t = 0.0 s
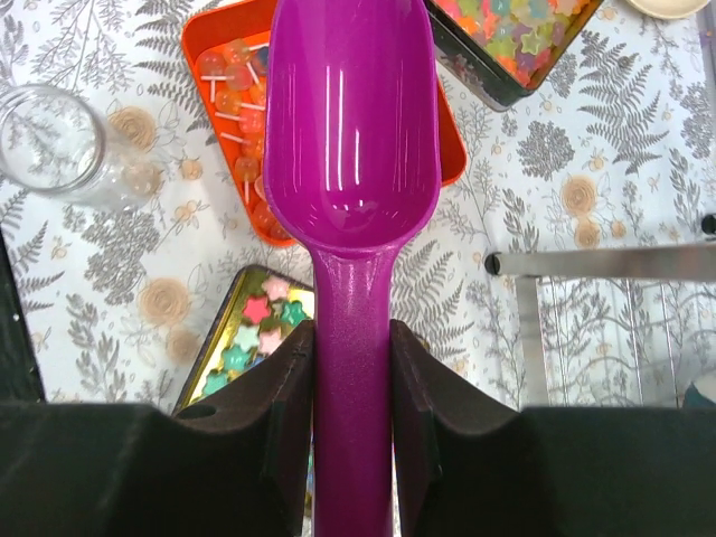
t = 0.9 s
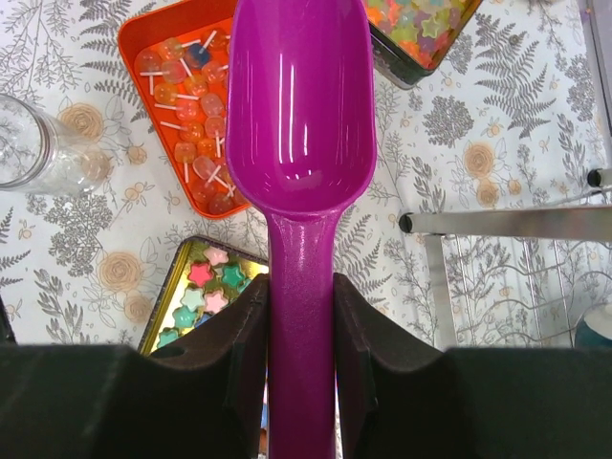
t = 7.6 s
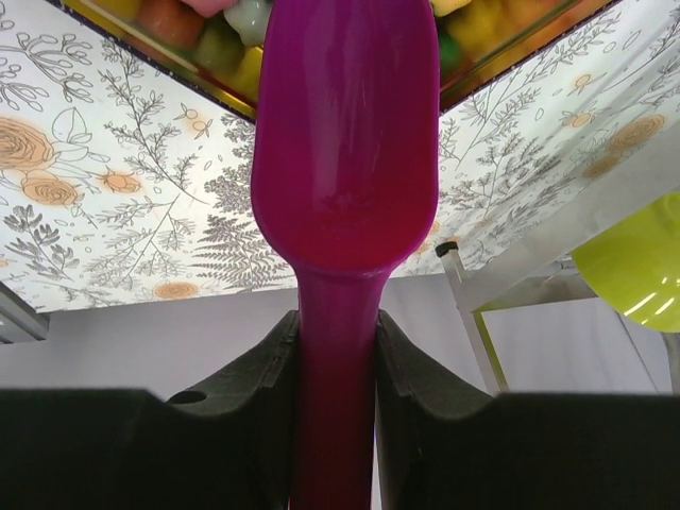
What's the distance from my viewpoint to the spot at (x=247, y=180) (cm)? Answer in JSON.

{"value_cm": 26.9}

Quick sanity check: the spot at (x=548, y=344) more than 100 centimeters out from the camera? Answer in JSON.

{"value": false}

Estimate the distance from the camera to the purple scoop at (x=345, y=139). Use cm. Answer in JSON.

{"value_cm": 10.1}

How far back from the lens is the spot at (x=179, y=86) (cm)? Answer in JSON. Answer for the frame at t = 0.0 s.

{"value_cm": 37.3}

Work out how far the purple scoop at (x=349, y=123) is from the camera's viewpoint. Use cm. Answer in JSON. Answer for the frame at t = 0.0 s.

{"value_cm": 16.8}

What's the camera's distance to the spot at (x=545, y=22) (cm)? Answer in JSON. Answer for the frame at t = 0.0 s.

{"value_cm": 41.9}

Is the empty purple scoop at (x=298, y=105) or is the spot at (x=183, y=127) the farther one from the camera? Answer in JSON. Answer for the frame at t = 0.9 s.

{"value": "spot at (x=183, y=127)"}

